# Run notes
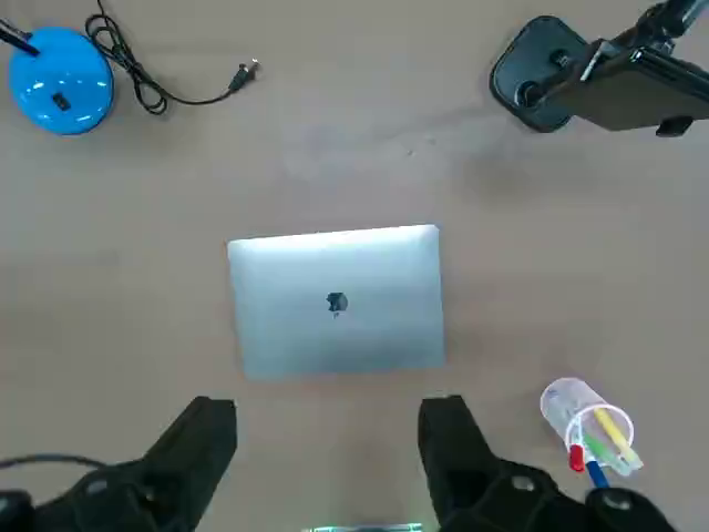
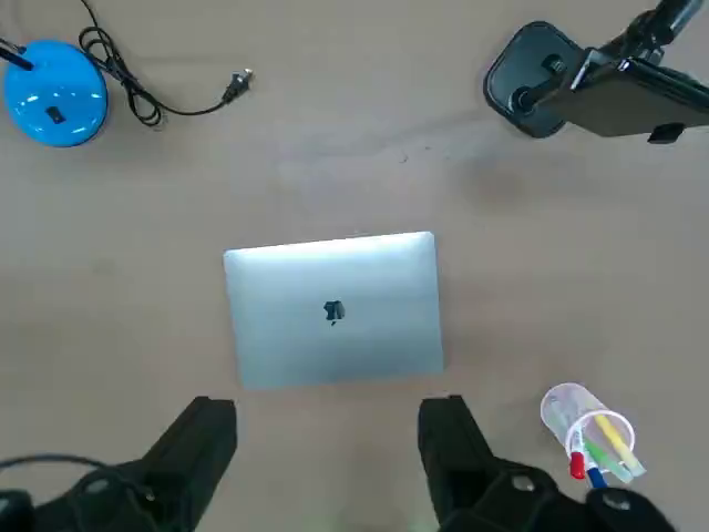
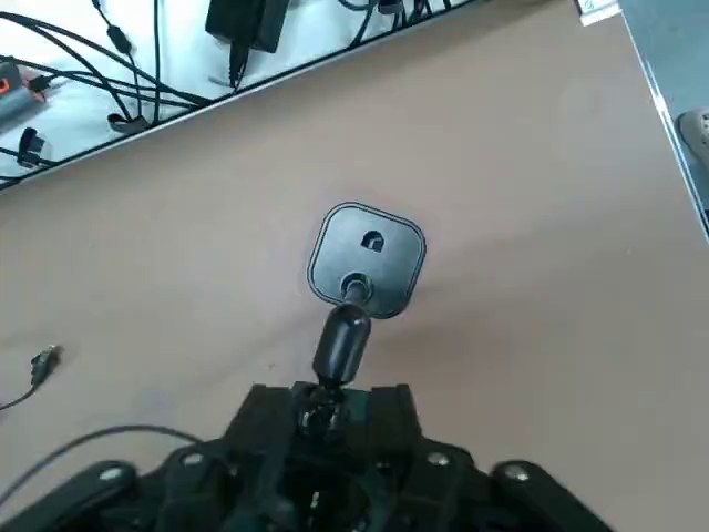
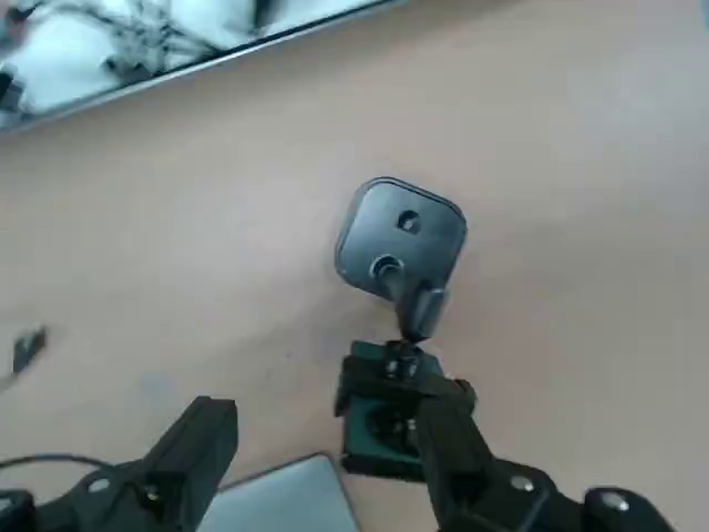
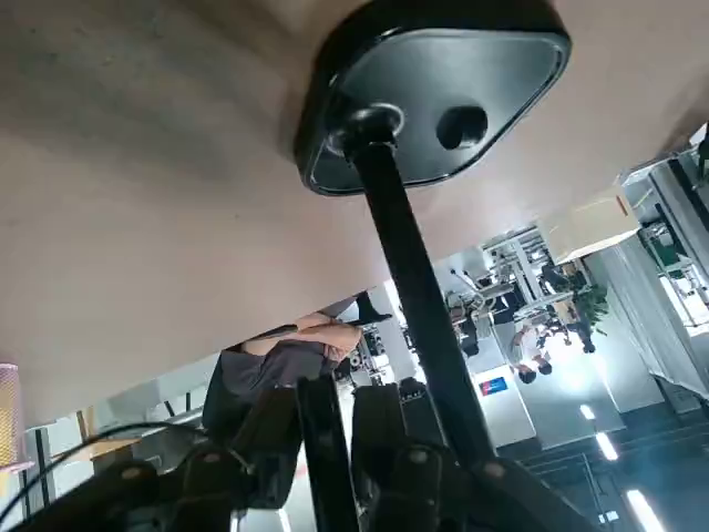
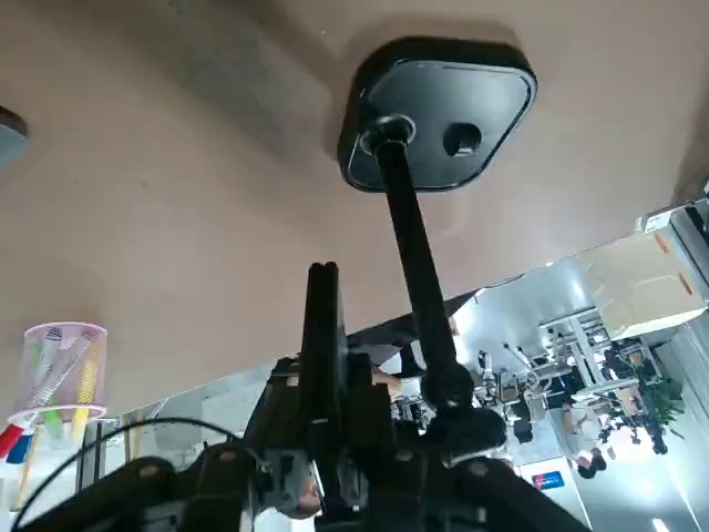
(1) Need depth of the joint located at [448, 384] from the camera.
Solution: From the look of it, the joint located at [448, 384] is 21.0cm from the camera.
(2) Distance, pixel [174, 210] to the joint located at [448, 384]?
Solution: The 3D distance between pixel [174, 210] and the joint located at [448, 384] comes to 25.4cm.
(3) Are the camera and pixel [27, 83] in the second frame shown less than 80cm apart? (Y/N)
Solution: Y
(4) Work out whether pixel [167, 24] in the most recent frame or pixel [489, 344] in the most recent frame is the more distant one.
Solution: Comparing pixel [167, 24] in the most recent frame with pixel [489, 344] in the most recent frame, the object at greater depth is pixel [489, 344] in the most recent frame.
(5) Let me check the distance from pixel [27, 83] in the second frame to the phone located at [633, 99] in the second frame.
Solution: The actual distance between pixel [27, 83] in the second frame and the phone located at [633, 99] in the second frame is close to 71.5cm.
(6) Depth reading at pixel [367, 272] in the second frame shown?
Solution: The camera sees pixel [367, 272] in the second frame shown at a depth of 61.8cm.
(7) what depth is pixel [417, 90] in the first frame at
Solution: From the look of it, pixel [417, 90] in the first frame is 59.1cm from the camera.
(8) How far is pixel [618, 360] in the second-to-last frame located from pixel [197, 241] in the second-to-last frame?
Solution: The Euclidean distance from pixel [618, 360] in the second-to-last frame to pixel [197, 241] in the second-to-last frame measures 654.6cm.
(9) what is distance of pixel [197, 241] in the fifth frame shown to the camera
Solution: The z-distance from the camera to pixel [197, 241] in the fifth frame shown is 29.8cm.
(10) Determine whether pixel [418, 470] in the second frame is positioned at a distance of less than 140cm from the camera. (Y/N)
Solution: Y
